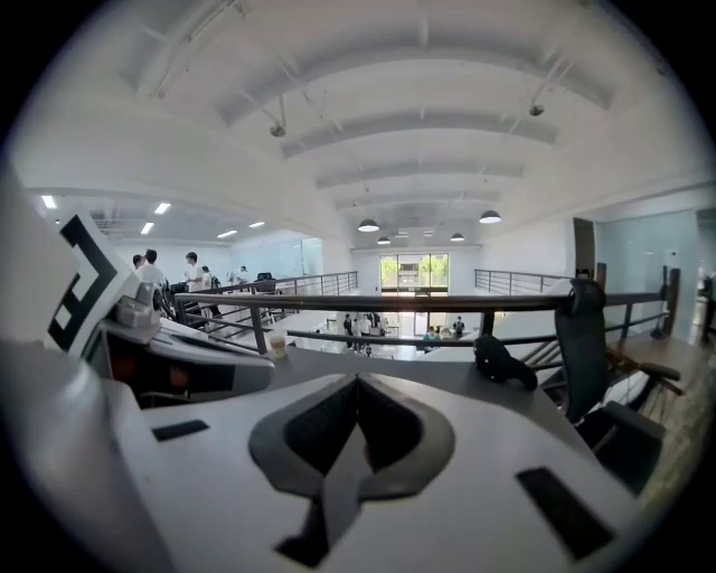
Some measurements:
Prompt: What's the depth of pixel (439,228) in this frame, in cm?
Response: Roughly 605.9 cm

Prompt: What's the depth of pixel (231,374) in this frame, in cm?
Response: Roughly 9.2 cm

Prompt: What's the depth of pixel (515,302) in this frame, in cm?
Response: Roughly 63.6 cm

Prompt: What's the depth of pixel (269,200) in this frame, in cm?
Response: Roughly 282.4 cm

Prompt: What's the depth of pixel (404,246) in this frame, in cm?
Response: Roughly 669.1 cm

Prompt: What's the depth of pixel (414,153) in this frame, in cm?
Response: Roughly 313.9 cm

